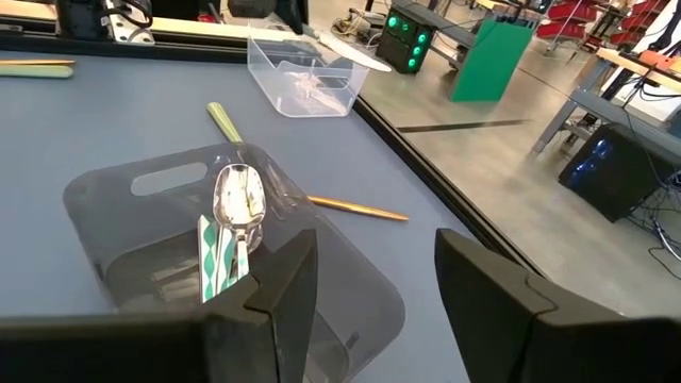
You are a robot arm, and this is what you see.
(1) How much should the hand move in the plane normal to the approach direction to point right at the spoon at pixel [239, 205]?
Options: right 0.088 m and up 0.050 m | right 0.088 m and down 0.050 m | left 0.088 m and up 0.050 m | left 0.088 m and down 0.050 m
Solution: left 0.088 m and down 0.050 m
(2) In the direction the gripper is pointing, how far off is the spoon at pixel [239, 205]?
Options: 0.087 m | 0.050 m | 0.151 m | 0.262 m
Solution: 0.151 m
